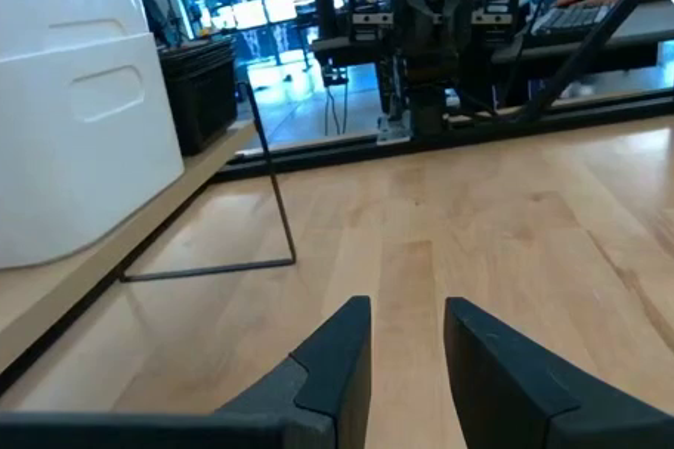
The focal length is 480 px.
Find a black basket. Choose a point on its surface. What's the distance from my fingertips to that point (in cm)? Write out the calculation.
Where the fingertips would meet: pixel (404, 324), depth ≈ 11.0 cm
Black basket: pixel (197, 64), depth ≈ 32.9 cm
Forward = object depth - fingertip depth = 32.9 - 11.0 = 21.9 cm
Right of the fingertips ≈ -12.2 cm
Down from the fingertips ≈ -14.1 cm
Straight-line distance = √(forward² + right² + down²) = √(21.9² + (-12.2)² + (-14.1)²) = 28.8 cm
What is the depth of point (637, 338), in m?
0.305
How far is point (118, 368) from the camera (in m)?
0.386
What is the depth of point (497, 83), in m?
0.985
